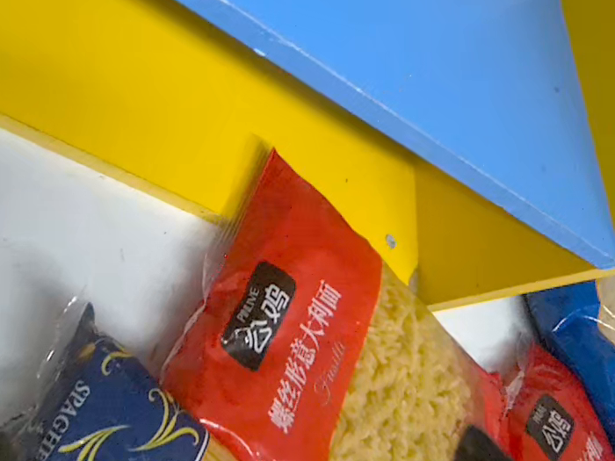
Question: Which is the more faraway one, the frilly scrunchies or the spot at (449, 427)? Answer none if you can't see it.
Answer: none

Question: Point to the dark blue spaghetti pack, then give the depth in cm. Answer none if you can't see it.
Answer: (122, 450), 23.7cm

